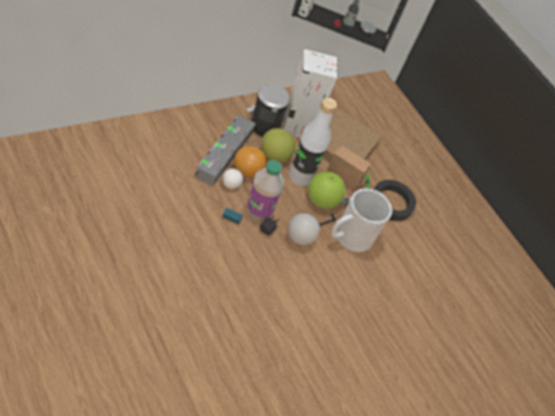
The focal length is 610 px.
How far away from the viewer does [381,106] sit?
65.18 inches

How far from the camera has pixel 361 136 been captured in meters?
1.517

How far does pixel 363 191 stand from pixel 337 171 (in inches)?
5.53

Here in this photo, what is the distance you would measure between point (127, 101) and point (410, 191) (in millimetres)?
1517

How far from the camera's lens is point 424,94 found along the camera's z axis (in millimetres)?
1751

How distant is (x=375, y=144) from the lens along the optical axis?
1.520 meters

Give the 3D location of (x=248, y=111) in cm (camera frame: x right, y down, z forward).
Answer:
(-6.7, -23.2, 150.6)

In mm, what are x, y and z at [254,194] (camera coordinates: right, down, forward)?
(-46, -28, 1275)

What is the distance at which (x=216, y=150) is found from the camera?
1.374 meters

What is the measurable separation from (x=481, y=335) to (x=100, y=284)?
2.584 feet

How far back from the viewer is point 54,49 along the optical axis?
2674 millimetres

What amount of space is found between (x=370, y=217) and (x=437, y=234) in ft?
0.609

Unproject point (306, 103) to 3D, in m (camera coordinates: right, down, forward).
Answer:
(0.067, -0.241, 1.422)

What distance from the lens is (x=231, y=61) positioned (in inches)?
113.82

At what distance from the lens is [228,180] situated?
133.3cm

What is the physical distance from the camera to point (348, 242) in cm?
132.1

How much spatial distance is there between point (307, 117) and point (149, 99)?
4.386 ft
